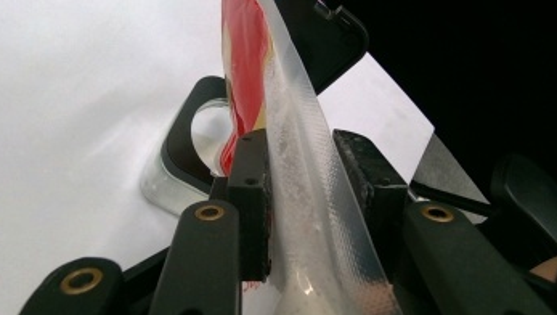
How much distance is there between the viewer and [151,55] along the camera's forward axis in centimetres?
30.2

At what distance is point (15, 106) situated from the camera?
0.233 metres

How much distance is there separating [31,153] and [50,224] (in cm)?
5.0

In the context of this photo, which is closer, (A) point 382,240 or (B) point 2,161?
(A) point 382,240

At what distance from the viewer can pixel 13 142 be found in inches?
8.87

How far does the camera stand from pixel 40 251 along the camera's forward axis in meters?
0.213

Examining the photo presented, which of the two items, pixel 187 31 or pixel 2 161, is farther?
pixel 187 31

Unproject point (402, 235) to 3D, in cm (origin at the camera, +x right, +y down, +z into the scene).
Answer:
(2.8, 1.7, 7.9)

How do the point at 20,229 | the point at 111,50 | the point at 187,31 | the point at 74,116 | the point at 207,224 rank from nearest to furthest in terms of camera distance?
the point at 207,224 < the point at 20,229 < the point at 74,116 < the point at 111,50 < the point at 187,31

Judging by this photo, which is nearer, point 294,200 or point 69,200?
point 294,200

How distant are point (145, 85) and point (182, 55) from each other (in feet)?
0.166

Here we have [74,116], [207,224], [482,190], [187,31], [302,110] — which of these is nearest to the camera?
[207,224]

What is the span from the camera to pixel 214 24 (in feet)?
1.151

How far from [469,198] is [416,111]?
1.069 m

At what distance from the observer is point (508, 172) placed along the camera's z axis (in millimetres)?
371

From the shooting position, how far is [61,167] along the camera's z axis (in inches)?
9.27

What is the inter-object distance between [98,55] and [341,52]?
19.8 cm

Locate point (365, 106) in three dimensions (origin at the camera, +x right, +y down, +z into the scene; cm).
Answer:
(10.5, -6.1, 42.6)

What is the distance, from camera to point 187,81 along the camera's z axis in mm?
312

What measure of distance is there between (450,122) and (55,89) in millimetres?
1249

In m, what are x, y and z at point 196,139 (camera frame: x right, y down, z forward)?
(-0.070, -0.016, 0.298)

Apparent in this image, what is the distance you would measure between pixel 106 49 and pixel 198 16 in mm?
100

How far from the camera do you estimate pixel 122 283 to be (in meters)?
0.061
